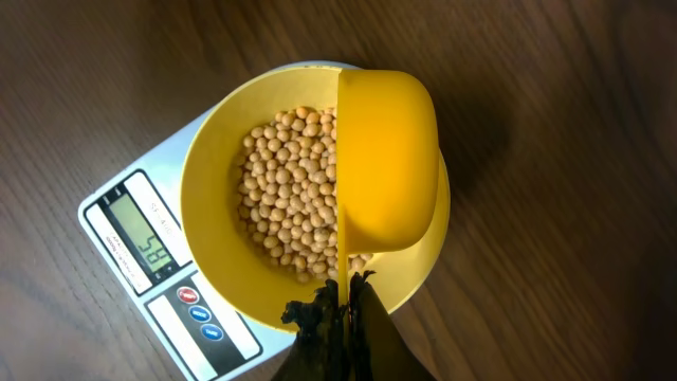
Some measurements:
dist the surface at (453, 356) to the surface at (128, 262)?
The distance is about 230 millimeters.
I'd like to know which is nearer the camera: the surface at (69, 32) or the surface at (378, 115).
Going with the surface at (378, 115).
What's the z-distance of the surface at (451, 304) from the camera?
Around 237 millimeters.
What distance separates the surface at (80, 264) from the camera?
Looks like 242 millimeters.
